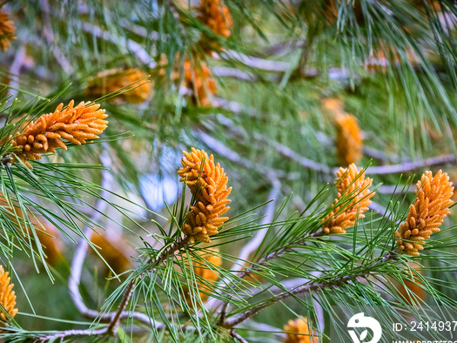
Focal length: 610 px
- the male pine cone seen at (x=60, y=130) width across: 2 cm
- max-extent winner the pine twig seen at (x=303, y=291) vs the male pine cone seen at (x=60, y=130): the pine twig
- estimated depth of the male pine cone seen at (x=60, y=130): 31 cm
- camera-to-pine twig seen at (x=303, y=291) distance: 36 cm
